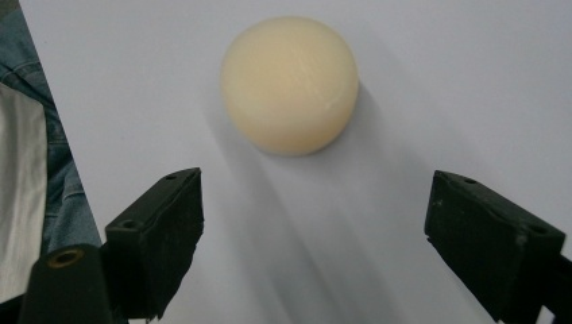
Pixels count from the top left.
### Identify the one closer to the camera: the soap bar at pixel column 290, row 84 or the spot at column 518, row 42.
the soap bar at pixel column 290, row 84

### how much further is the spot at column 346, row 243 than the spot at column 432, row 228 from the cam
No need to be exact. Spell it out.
five centimetres

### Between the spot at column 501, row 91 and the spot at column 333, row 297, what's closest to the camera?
the spot at column 333, row 297

